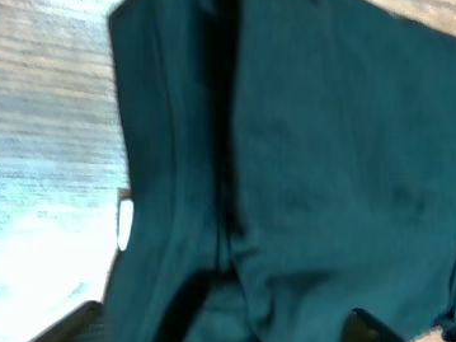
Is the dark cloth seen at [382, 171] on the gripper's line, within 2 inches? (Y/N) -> N
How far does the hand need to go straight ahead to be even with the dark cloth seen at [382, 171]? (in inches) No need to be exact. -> approx. 5 inches
